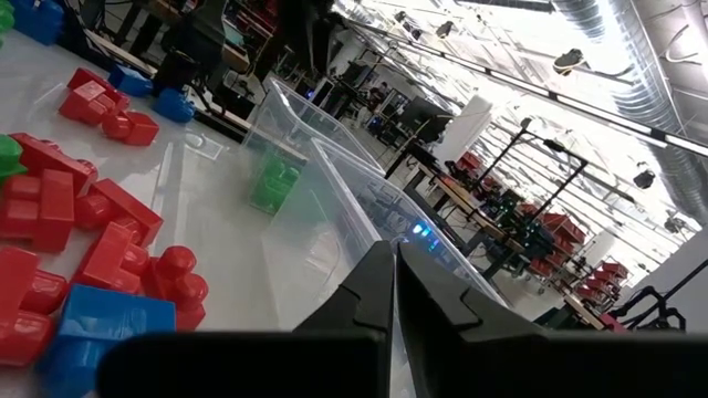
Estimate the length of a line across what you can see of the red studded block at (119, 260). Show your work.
Actual size: about 4.3 cm
Edges: (88, 250), (145, 268)
Apparent size = sqrt((145 - 88)^2 + (268 - 250)^2) = 60 px
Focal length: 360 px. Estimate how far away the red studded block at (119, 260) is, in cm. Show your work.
Distance from the camera = focal length * actual size / apparent size = 360 * 4.3 / 60 = 25.8 cm
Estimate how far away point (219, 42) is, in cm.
62.8
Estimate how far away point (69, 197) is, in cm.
27.4
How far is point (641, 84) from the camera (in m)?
3.40
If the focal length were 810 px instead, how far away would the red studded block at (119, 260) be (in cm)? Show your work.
Distance from the camera = focal length * actual size / apparent size = 810 * 4.3 / 60 = 58.0 cm
